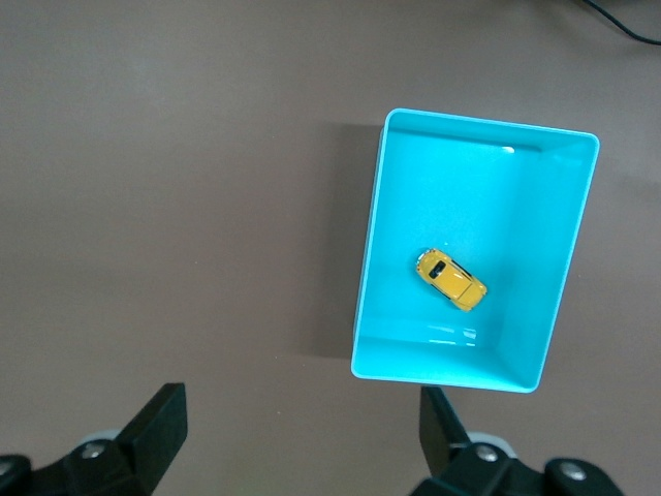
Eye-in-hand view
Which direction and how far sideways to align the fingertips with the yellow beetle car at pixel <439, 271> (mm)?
Right by 157 millimetres.
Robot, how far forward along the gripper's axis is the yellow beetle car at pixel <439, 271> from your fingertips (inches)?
About 14.6 inches.
